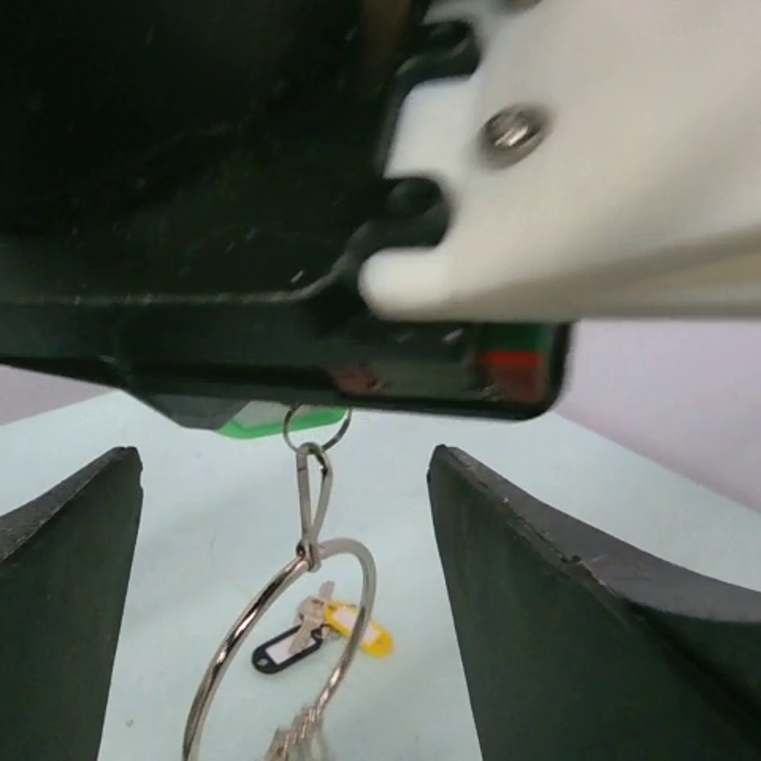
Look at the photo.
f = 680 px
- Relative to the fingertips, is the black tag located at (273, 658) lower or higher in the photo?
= lower
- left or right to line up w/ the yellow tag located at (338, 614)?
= right
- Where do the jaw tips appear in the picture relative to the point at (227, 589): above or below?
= above
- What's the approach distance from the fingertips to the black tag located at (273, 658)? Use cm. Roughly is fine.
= 5
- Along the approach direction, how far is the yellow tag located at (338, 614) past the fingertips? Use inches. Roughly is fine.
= 3
